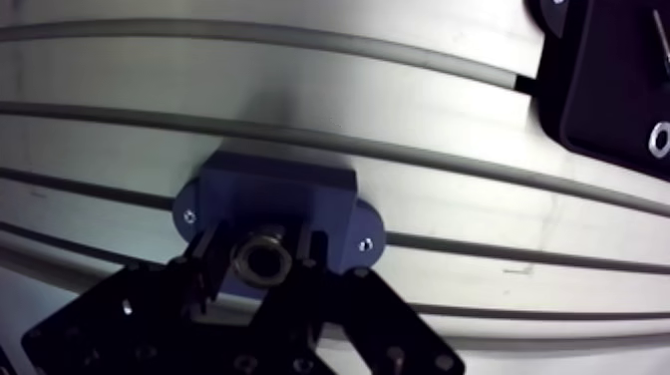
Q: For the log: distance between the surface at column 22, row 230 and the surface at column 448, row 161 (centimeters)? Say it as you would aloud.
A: thirty-one centimetres
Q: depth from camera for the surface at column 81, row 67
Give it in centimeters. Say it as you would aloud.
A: seventeen centimetres
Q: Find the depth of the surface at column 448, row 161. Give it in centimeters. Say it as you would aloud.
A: twenty centimetres
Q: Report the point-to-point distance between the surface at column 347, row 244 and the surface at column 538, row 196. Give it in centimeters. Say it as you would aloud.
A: twelve centimetres
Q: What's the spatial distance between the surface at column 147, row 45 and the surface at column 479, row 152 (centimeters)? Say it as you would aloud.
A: eighteen centimetres
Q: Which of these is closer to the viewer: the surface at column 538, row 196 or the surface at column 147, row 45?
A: the surface at column 147, row 45
